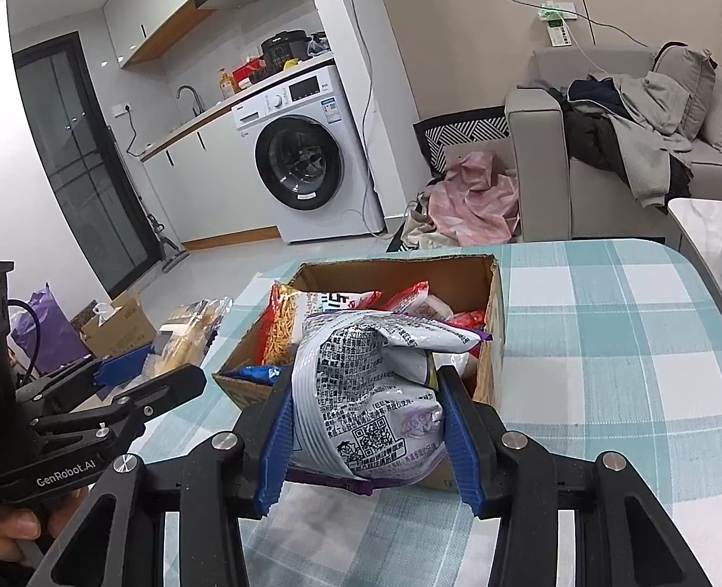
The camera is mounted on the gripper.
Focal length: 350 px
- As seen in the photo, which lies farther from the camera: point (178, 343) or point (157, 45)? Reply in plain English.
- Looks like point (157, 45).
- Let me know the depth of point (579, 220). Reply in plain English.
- 3.5 feet, roughly.
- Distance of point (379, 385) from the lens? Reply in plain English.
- I'd say 0.4 feet.
